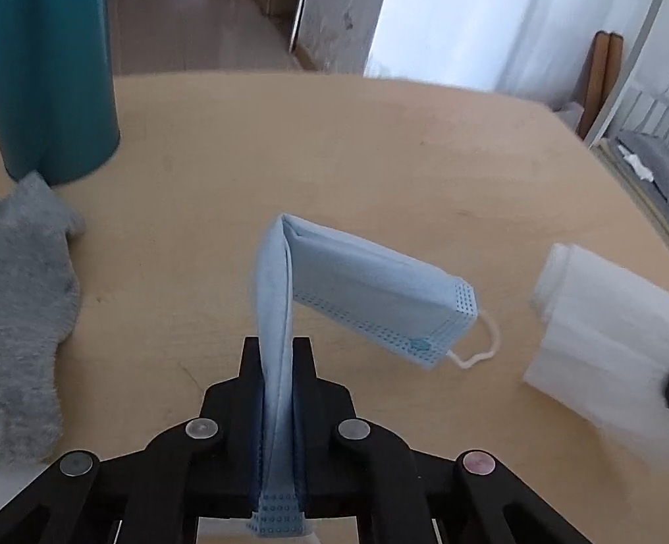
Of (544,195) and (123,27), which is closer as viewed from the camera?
(544,195)

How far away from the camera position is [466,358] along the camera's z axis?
19.8 cm

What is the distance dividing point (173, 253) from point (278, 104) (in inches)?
6.70

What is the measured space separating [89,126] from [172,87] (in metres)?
0.115

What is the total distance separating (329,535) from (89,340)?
0.129m

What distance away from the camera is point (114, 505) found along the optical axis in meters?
0.060

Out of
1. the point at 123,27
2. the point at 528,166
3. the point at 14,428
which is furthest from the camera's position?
the point at 123,27

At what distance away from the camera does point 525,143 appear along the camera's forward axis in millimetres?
377

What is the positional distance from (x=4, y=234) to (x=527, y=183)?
38.3 cm

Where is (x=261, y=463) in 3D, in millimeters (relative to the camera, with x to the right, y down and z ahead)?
(-14, 41, 79)

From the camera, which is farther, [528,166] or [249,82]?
[528,166]

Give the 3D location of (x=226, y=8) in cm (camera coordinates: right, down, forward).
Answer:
(-74.1, -195.7, 247.8)

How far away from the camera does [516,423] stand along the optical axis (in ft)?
0.592

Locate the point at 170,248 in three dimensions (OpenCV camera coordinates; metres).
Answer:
(-0.082, -0.011, 0.193)

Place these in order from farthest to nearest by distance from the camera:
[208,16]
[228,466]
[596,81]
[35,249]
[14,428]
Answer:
[208,16], [596,81], [35,249], [14,428], [228,466]

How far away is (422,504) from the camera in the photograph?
6.2 cm

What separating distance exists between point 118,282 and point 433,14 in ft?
5.332

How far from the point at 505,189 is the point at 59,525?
1.104 feet

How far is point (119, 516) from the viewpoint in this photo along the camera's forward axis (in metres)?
0.061

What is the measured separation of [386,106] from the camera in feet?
1.121

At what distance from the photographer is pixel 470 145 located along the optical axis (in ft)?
1.103

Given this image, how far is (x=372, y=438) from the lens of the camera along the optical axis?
0.263 feet

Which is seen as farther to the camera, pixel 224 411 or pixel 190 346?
pixel 190 346
